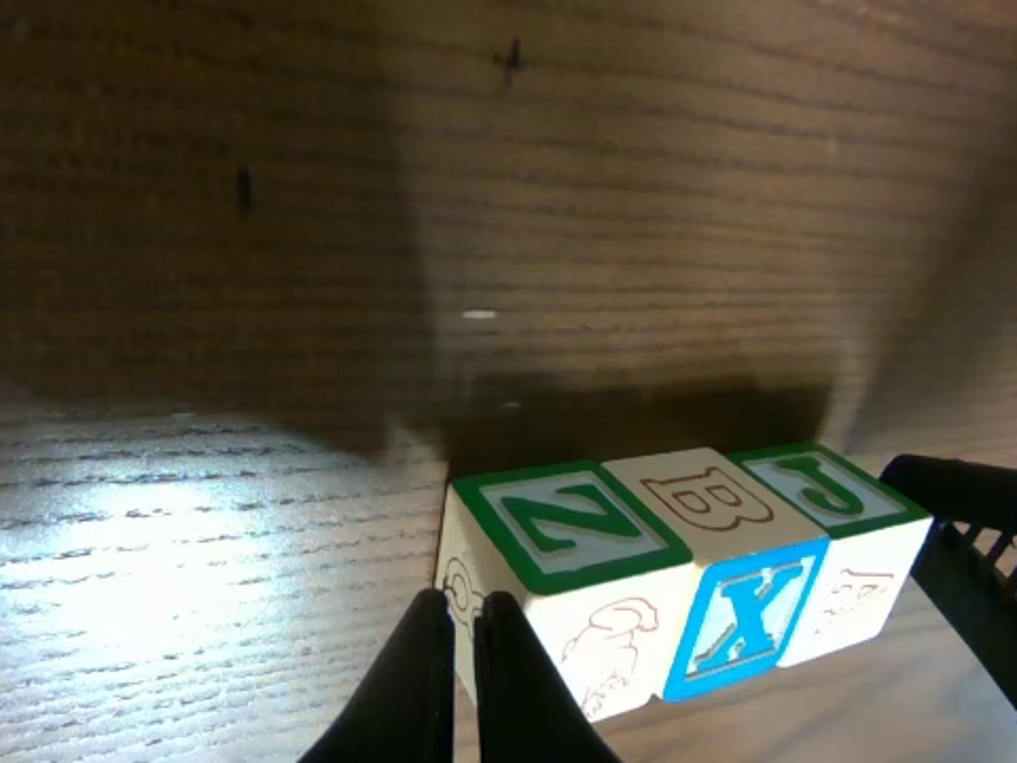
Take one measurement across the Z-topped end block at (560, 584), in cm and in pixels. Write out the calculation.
Real span ~ 4.0 cm
Edges: (440, 561), (685, 609)
Span in pixels = sqrt((685 - 440)**2 + (609 - 561)**2) = 250 px
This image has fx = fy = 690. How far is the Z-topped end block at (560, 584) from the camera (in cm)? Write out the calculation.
Distance = focal length * real span / span in pixels = 690 * 4.0 / 250 = 11.0 cm
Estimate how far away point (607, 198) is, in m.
0.10
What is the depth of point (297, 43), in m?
0.08
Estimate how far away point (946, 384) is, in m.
0.17
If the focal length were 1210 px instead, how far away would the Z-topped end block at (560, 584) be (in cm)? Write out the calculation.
Distance = focal length * real span / span in pixels = 1210 * 4.0 / 250 = 19.4 cm
